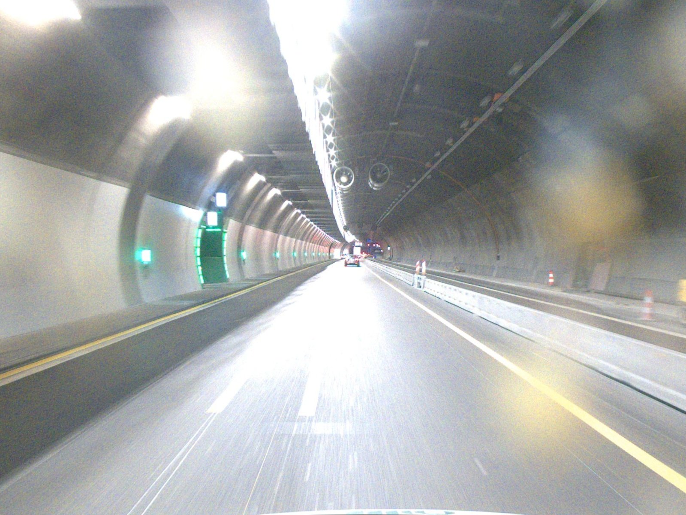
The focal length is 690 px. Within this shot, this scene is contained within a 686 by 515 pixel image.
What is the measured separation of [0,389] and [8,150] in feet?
17.7

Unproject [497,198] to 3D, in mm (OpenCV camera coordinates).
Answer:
(9793, -3597, 43597)

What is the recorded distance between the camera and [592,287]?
28574 mm

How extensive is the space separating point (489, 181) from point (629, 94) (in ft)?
71.5

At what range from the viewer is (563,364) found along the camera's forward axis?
32.1 ft

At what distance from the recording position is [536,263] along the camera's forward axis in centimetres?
3909

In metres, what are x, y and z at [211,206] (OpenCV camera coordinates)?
(-5.46, -2.03, 28.91)

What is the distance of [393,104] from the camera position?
3213 centimetres

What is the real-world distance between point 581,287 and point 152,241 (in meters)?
17.8

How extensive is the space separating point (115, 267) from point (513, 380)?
494 inches

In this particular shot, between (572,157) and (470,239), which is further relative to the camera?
(470,239)

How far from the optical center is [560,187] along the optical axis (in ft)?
102

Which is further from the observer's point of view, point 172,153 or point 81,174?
point 172,153

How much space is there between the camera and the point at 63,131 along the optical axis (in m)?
13.3

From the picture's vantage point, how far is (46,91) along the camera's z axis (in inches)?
468

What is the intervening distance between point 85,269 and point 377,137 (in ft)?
89.7

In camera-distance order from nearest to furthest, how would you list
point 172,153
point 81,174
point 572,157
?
point 81,174 < point 172,153 < point 572,157

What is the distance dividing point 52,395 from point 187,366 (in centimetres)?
212

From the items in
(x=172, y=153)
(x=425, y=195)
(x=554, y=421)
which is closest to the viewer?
(x=554, y=421)

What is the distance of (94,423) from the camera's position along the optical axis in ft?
20.5

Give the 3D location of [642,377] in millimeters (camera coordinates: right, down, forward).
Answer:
(3502, 1328, 7994)

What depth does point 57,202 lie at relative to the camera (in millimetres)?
14263

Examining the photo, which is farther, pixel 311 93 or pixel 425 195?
pixel 425 195
